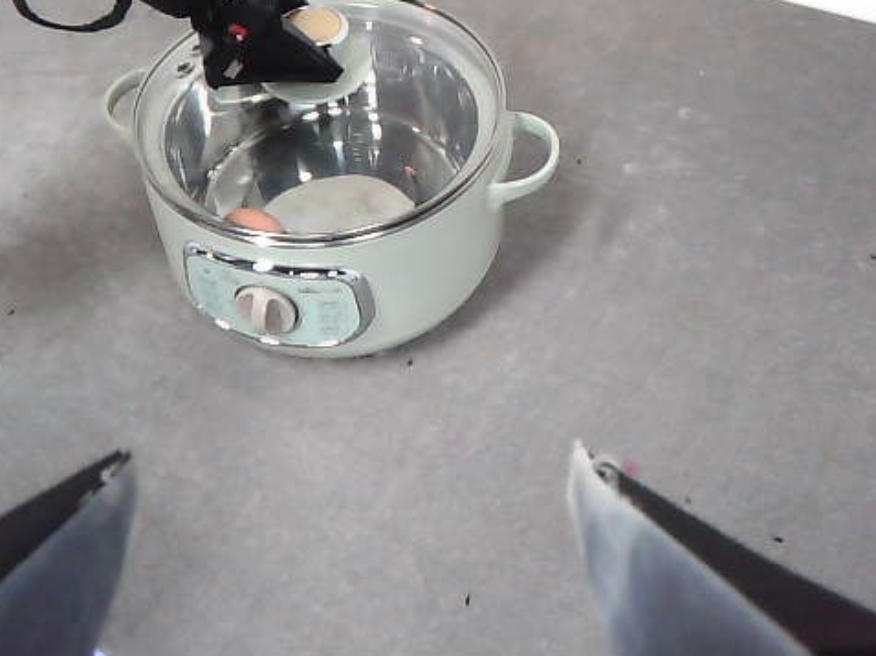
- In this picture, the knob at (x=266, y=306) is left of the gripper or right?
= left
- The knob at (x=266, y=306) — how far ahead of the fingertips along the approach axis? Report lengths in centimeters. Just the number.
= 34.4
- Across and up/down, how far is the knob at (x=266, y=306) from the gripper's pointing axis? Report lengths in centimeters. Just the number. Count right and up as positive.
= (-6.0, -10.2)
